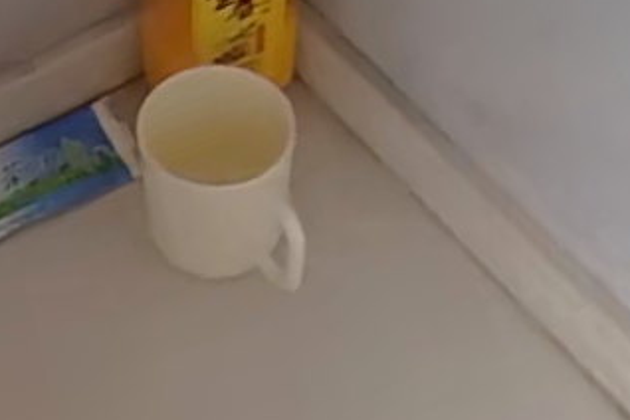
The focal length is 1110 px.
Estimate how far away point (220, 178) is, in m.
0.539
